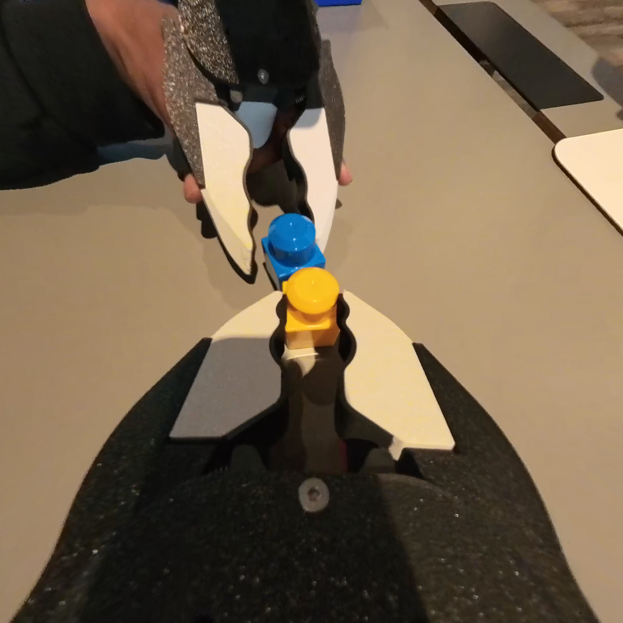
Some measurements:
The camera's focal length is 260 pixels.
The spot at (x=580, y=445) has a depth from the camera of 158 millimeters.
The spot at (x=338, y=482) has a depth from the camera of 50 millimeters.
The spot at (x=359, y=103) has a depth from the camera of 286 millimeters.
